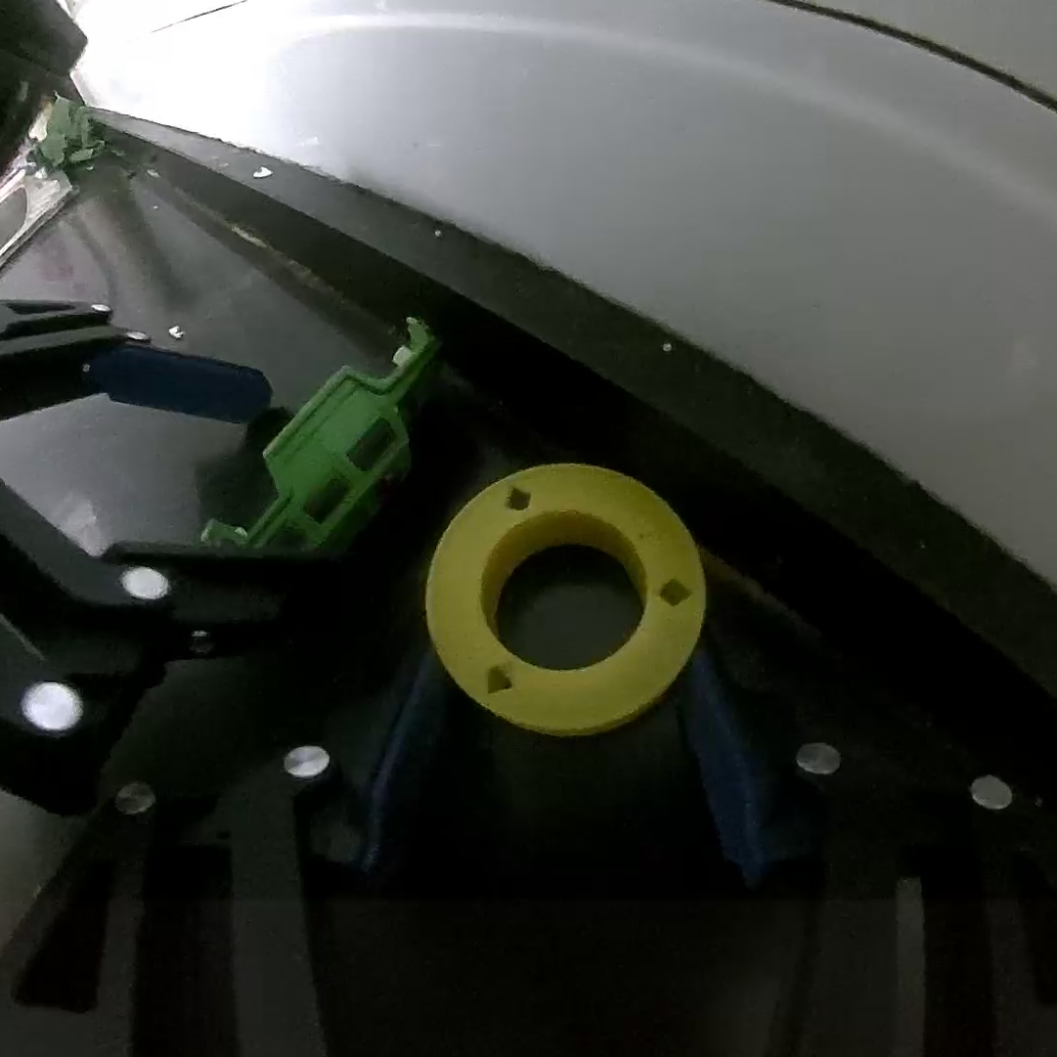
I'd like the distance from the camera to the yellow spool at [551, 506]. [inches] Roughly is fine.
roughly 5 in

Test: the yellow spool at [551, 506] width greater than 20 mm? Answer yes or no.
yes

